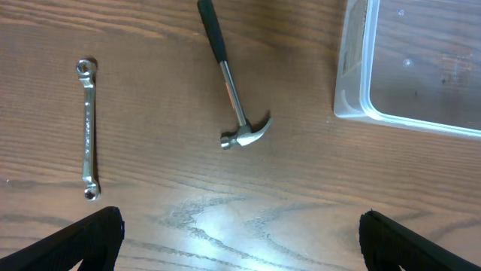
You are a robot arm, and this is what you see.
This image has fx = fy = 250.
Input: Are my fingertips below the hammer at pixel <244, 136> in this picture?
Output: Yes.
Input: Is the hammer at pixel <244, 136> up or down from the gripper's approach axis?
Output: Move down.
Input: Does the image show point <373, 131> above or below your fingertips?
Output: Point <373, 131> appears above the fingertips in the image.
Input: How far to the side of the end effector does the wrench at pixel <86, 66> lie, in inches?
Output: Maybe 7.4 in left.
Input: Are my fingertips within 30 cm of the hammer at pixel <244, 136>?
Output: yes
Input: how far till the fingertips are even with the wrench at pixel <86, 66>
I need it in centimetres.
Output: 22.8 cm along the approach axis.
